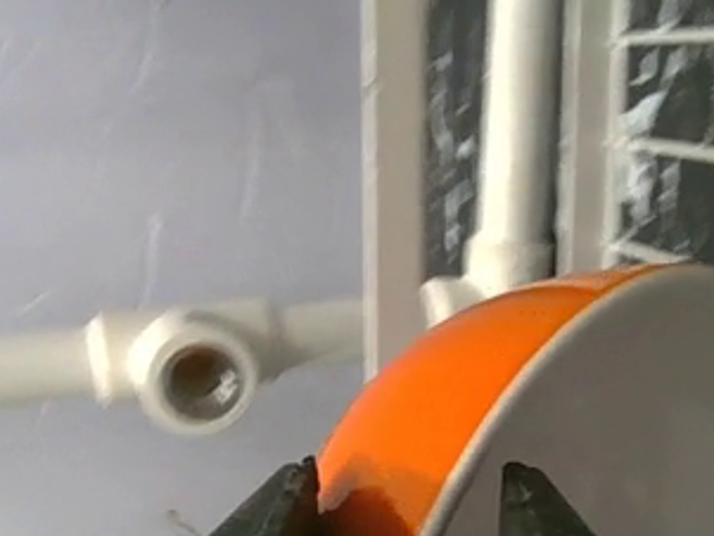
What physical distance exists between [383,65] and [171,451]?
17.01 inches

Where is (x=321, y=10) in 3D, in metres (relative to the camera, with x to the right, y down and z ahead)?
(-0.018, -0.142, 0.596)

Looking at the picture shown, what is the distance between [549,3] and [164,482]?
1.305 feet

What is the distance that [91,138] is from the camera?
0.58 meters

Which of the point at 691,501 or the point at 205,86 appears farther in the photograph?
the point at 205,86

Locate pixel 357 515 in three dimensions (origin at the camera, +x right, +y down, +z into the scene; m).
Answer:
(0.000, 0.034, 0.139)

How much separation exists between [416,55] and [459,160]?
0.25m

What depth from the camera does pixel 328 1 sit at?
59.5cm

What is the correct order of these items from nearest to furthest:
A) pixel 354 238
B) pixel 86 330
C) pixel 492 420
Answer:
1. pixel 492 420
2. pixel 86 330
3. pixel 354 238

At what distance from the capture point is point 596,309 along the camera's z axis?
0.496ft

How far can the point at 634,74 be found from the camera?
34.2cm

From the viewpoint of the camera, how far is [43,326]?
600mm

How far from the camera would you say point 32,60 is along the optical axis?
1.858ft

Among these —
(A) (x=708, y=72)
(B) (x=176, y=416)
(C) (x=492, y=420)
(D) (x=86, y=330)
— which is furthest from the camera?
(D) (x=86, y=330)

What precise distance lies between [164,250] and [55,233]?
0.194 feet

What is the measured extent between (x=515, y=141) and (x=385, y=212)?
0.466ft

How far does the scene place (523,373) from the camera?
0.14 m

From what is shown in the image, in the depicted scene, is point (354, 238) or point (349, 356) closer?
point (349, 356)

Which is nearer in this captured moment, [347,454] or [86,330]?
[347,454]

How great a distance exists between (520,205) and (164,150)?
0.27 meters

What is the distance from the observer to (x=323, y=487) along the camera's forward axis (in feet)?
0.49

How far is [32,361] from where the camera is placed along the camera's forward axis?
0.36m

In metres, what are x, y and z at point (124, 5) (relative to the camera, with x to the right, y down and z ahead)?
(-0.120, -0.136, 0.571)
